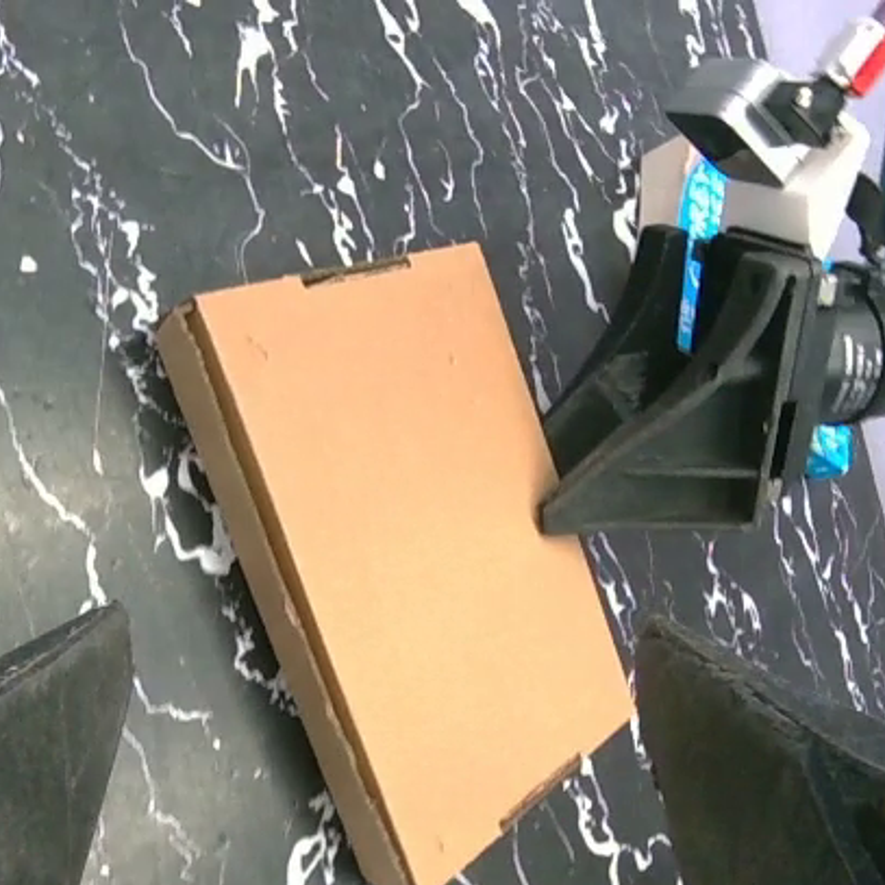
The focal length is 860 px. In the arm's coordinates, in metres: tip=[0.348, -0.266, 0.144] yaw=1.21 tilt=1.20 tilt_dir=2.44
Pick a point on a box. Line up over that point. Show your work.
Box: pixel (357, 407)
Where the gripper would land: (92, 660)
Gap right in the image ≈ 0.066 m
Gap up in the image ≈ 0.082 m
Image right, in the arm's axes = (cos(yaw), sin(yaw)) = (cos(1.21), sin(1.21)) = (0.353, 0.936)
Image up, in the arm's axes = (-sin(yaw), cos(yaw)) = (-0.936, 0.353)
Move = gap right * image right + gap up * image up = 0.066 * (0.353, 0.936) + 0.082 * (-0.936, 0.353) = (-0.053, 0.091) m
New position = tip + move = (0.348, -0.266) + (-0.053, 0.091) = (0.295, -0.175) m
Length of the move = sqrt((-0.053)^2 + 0.091^2) = 0.105 m
Lined up to begin with (within 0.02 m)? 0.105 >= 0.02, so no
